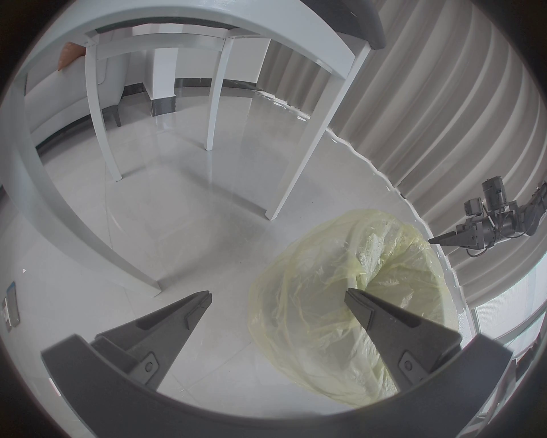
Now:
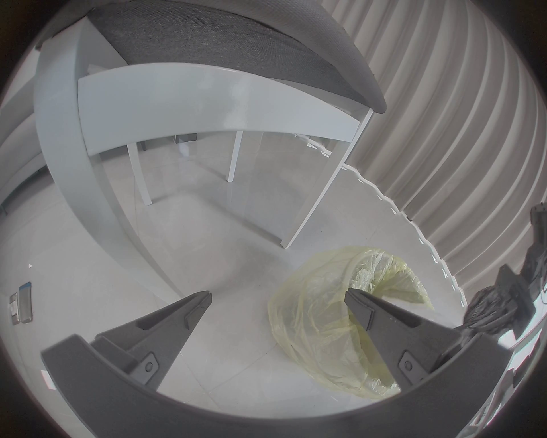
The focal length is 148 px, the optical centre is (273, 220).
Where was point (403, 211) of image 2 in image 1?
[397, 188]
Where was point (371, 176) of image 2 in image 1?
[364, 151]
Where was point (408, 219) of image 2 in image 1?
[402, 196]
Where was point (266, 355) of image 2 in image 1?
[250, 345]
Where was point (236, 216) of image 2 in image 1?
[215, 186]
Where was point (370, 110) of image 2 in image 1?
[367, 45]
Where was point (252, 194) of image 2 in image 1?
[234, 163]
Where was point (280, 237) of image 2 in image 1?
[264, 208]
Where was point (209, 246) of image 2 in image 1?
[182, 220]
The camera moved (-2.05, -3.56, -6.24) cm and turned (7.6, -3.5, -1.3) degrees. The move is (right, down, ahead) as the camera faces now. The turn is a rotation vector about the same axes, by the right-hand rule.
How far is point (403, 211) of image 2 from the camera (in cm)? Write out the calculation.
Match in image 1: (397, 188)
Lens distortion: too large to triangulate
Depth by eye ≈ 104.3 cm
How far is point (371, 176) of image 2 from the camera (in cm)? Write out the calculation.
Match in image 1: (364, 151)
Lens distortion: too large to triangulate
Depth by eye ≈ 113.5 cm
